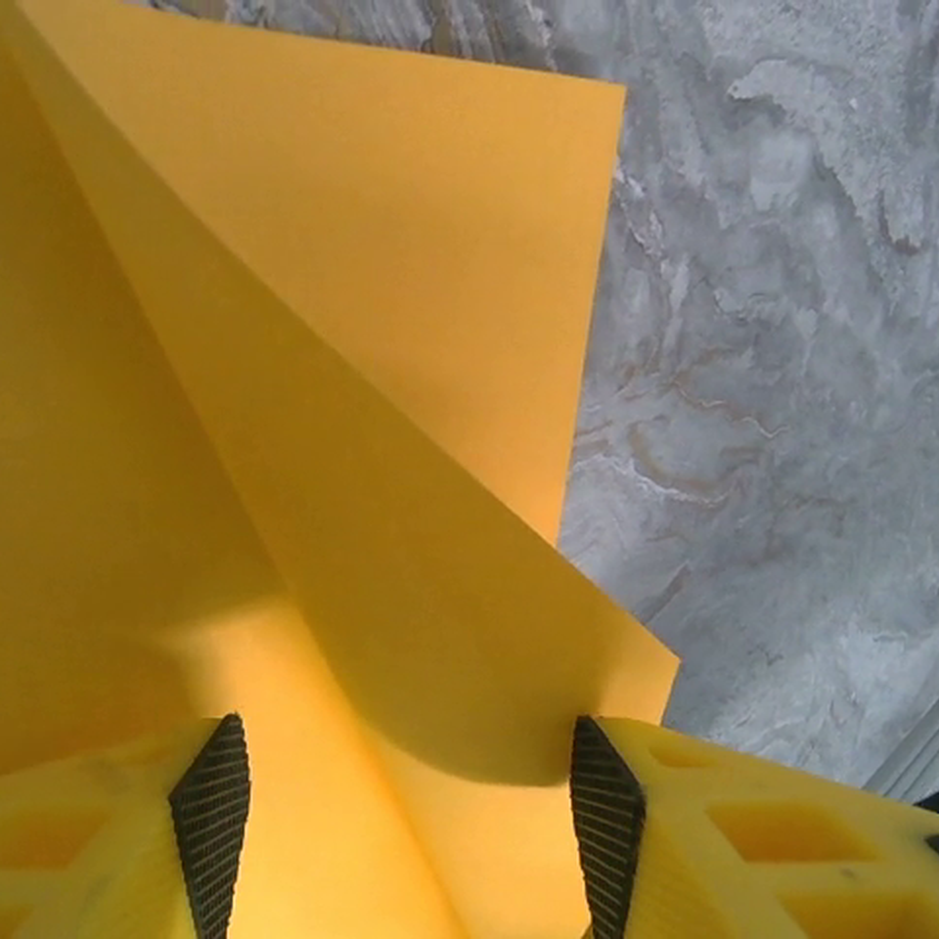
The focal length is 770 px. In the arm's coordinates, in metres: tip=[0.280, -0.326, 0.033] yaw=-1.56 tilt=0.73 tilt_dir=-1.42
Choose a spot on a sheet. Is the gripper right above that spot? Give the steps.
Sheet: at (351, 292)
Where the gripper would land: (351, 713)
Gap right in the picture ≈ 0.005 m
Gap up in the picture ≈ 0.054 m
Picture right, in the arm's axes = (cos(yaw), sin(yaw)) = (cos(-1.56), sin(-1.56)) = (0.011, -1.000)
Picture up, in the arm's axes = (-sin(yaw), cos(yaw)) = (1.000, 0.011)
Move = gap right · picture right + gap up · picture up = 0.005 · (0.011, -1.000) + 0.054 · (1.000, 0.011) = (0.054, -0.004) m
New position = tip + move = (0.280, -0.326) + (0.054, -0.004) = (0.334, -0.330) m
Length of the move = √(0.054² + (-0.004)²) = 0.054 m
Lined up (within 0.02 m)? 0.054 ≥ 0.02, so no
